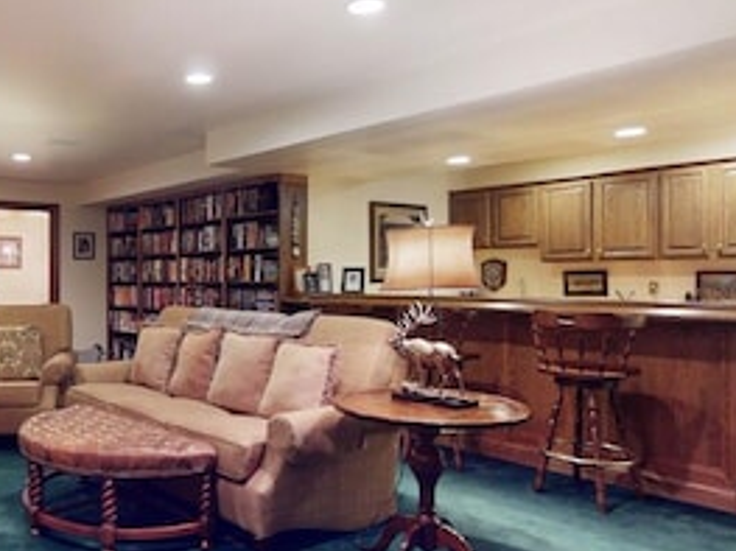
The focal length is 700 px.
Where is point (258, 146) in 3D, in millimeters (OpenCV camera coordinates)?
(-797, -904, 4877)

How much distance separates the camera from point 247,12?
294cm

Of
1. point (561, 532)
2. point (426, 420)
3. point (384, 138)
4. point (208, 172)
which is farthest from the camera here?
point (208, 172)

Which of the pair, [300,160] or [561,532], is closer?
[561,532]

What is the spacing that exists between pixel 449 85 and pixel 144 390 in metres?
2.40

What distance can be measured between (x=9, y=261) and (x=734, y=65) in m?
7.02

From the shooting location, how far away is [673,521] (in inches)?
147

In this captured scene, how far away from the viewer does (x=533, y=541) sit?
3267mm

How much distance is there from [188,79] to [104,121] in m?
1.15

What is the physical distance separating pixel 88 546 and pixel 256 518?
0.72 metres

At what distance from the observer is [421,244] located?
3.81m

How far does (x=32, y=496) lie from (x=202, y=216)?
3.96 metres

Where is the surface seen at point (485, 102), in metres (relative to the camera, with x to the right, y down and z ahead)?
(0.53, -0.88, 3.81)

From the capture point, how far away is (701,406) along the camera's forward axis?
407 cm

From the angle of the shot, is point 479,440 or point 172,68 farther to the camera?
point 479,440

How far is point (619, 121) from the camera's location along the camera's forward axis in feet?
15.4

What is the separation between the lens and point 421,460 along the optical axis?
2.73 meters

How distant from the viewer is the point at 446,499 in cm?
381

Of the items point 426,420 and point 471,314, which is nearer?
point 426,420

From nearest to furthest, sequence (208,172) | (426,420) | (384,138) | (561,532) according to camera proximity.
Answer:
1. (426,420)
2. (561,532)
3. (384,138)
4. (208,172)

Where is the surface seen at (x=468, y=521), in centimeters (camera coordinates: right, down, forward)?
(41, 113, 345)

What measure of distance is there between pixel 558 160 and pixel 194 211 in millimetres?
3316

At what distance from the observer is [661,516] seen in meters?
3.82
